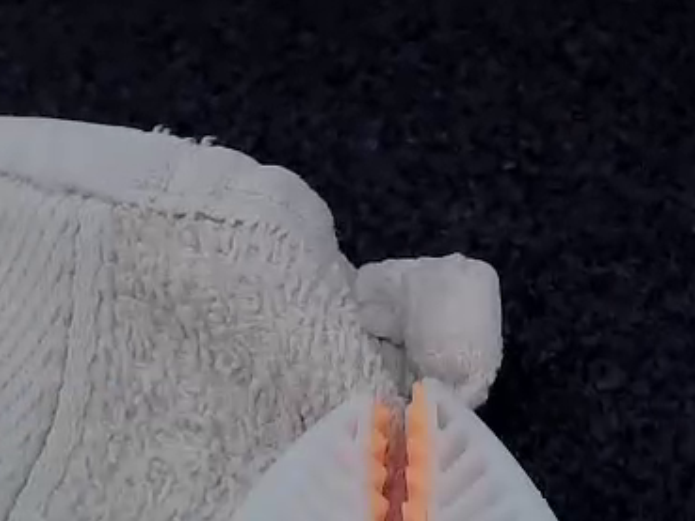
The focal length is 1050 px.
Of point <630, 435> and point <281, 89>, the lower depth value goes to point <630, 435>.
In the depth comparison of point <238, 76> and point <648, 322>, the closer one is point <648, 322>.
In the real scene, point <648, 322> and point <238, 76> are separated by 0.066 m, point to point.
The distance from point <281, 89> to point <607, 226> is 0.048 m.
The camera sees point <142, 111> at a depth of 0.144 m.
From point <142, 111> to point <630, 435> it is 0.080 m.
